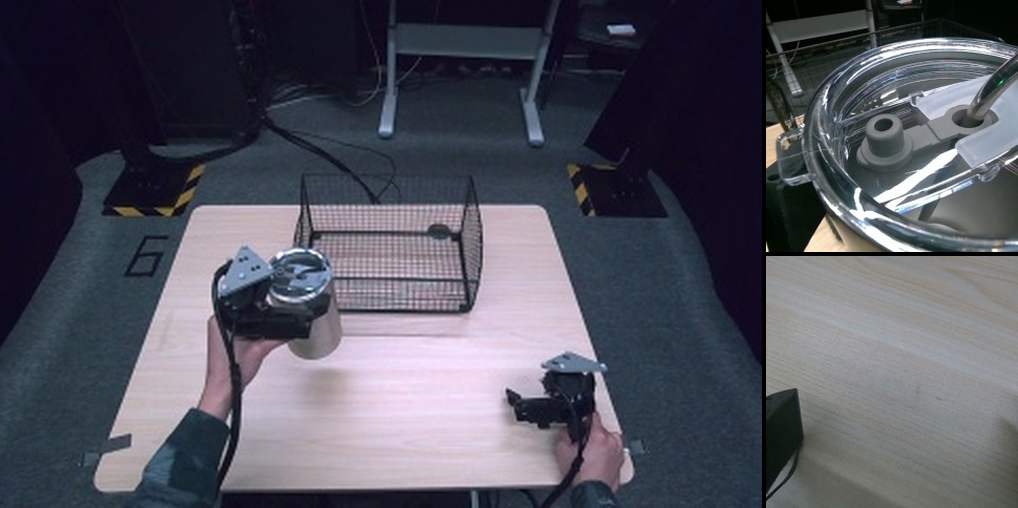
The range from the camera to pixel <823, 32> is 1.96 meters.
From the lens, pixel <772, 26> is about 1.77 meters away.
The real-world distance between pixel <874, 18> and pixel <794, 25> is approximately 0.65 meters.
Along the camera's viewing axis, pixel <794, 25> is 1.85 meters out.
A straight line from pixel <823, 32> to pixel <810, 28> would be 0.10 meters long.
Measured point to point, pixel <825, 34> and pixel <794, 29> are 0.22 meters apart.
